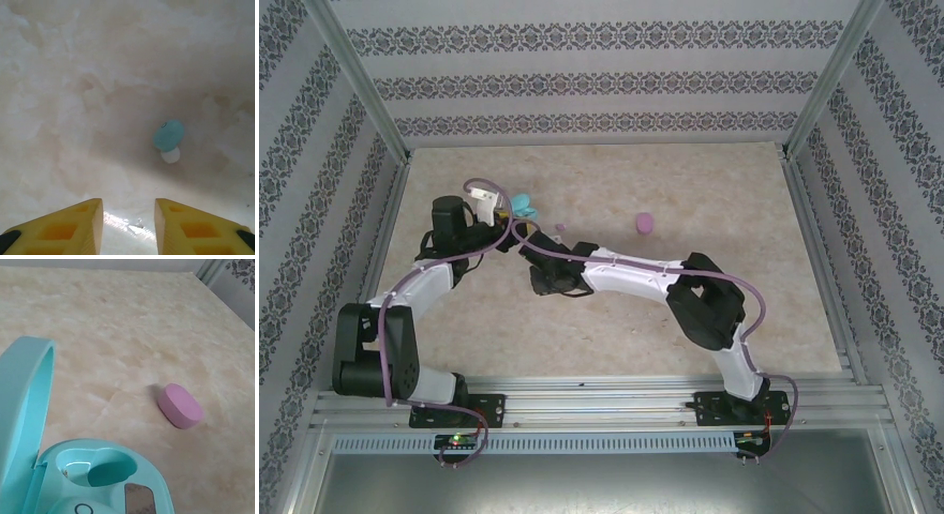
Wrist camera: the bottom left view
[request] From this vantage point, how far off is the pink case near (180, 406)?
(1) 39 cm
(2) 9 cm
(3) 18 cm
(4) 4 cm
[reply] 1
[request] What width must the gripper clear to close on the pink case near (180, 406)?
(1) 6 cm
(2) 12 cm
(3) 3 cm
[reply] 1
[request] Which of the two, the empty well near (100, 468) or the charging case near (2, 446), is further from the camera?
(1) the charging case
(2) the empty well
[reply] 2
